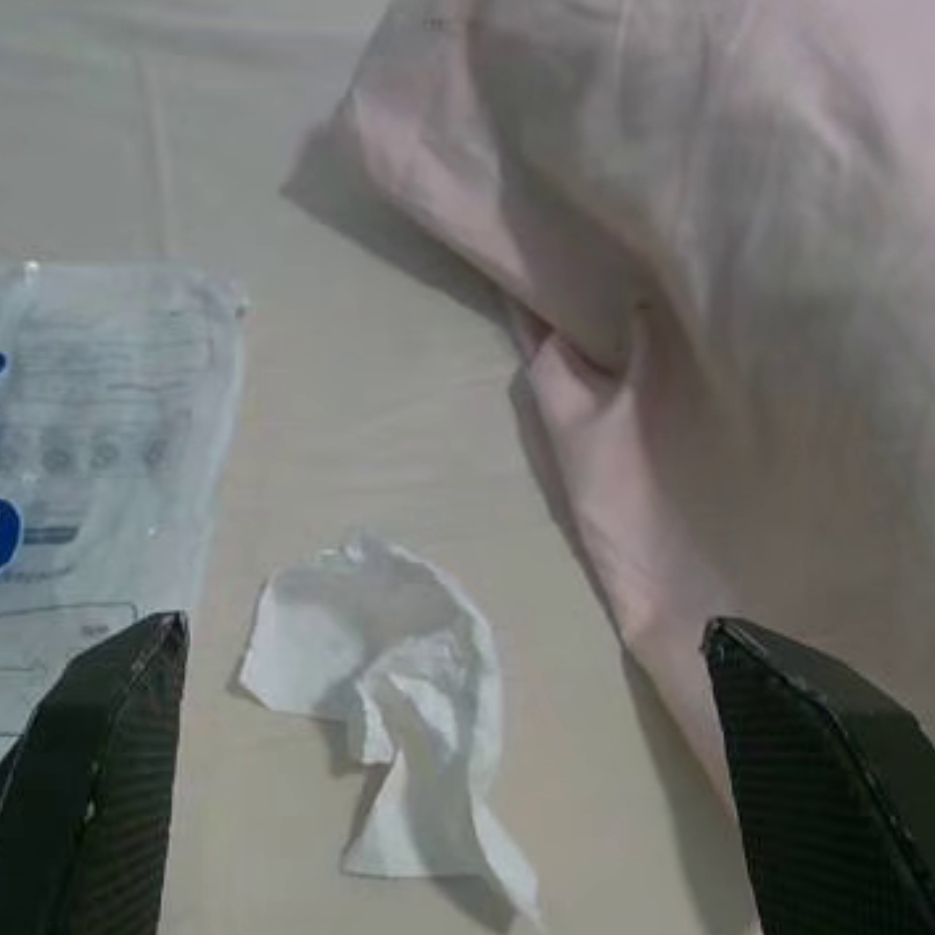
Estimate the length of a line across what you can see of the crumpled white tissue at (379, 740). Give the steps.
Real span ≈ 11.2 cm
Endpoints: (344, 545), (404, 878)
Apparent span = √((404 - 344)² + (878 - 545)²) = 338 px
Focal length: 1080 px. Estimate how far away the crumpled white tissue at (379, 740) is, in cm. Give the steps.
Depth = focal length × real span / apparent span = 1080 × 11.2 / 338 = 35.8 cm
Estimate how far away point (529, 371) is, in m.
0.447
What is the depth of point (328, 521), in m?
0.425
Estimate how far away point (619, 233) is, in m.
0.407
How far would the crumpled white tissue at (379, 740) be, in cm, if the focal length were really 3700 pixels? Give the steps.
Depth = focal length × real span / apparent span = 3700 × 11.2 / 338 = 122.6 cm
